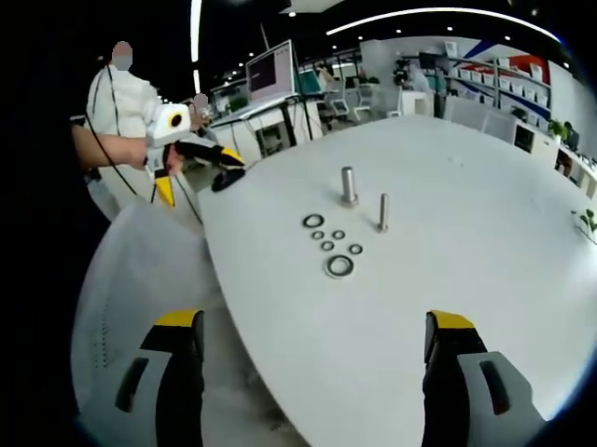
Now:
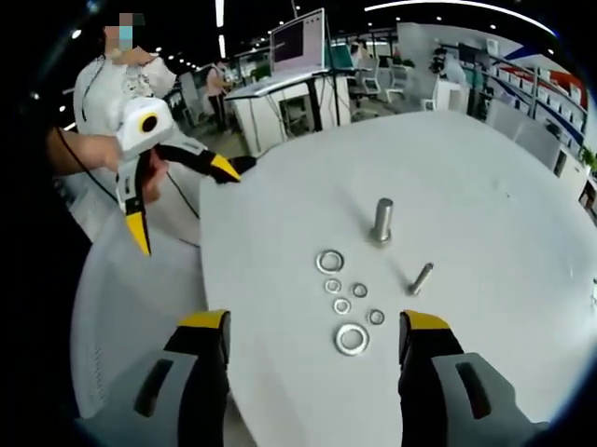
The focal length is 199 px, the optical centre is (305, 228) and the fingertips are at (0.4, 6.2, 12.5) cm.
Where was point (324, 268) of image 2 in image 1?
[309, 226]
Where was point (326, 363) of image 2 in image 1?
[320, 287]
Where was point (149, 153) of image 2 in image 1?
[170, 148]
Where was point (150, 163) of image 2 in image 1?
[168, 159]
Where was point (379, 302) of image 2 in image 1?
[356, 239]
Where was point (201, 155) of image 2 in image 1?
[214, 148]
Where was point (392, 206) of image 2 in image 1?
[352, 170]
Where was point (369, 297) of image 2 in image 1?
[347, 237]
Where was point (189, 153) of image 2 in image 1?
[204, 146]
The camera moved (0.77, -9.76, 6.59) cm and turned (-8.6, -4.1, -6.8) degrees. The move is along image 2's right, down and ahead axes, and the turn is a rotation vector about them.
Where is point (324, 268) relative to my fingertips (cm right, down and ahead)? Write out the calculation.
In image 1: (309, 226)
Lens distortion: small
Corrected for the turn = (309, 226) rotated by (8.6, 4.1, 6.8) degrees = (325, 197)
Disparity in y = 197 − 268 = -71 px
Pixels from centre = 197 − 228 = -31 px
Depth = (focal length × move down − pixels from centre × move ahead) ÷ disparity = (199 × (-9.76) − (-31) × 6.59) ÷ (-71) = (-1942.24 − (-204.29)) ÷ (-71) = -1737.95 ÷ (-71) = 24.5 cm
Right of the camera = (x − centre x) × depth ÷ focal length = (324 − 305) × 24.5 ÷ 199 = 2.3 cm
Down from the camera = (y − centre y) × depth ÷ focal length = (268 − 228) × 24.5 ÷ 199 = 4.9 cm
From the fingertips = (right, down, depth) − fingertips = (2.3, 4.9, 24.5) − (0.4, 6.2, 12.5) = (1.9, -1.3, 12.0) cm
Between the fingers? no
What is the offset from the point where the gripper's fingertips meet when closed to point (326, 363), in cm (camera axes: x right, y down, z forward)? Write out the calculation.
In image 1: (320, 287)
Lens distortion: too large to triangulate
Depth by eye ≈ 16.5 cm
Right of the camera ≈ 2.1 cm
Down from the camera ≈ 13.6 cm
From the fingertips = (right, down, depth) − fingertips = (2.1, 13.6, 16.5) − (0.4, 6.2, 12.5) = (1.7, 7.4, 4.0) cm
Between the fingers? no
